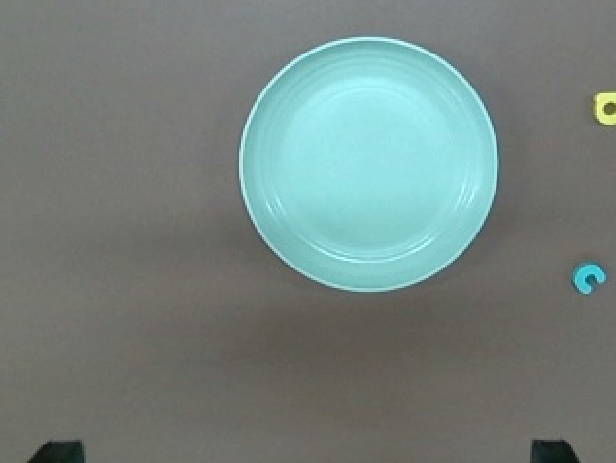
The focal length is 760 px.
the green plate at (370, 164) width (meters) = 0.198
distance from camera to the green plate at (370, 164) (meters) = 0.596
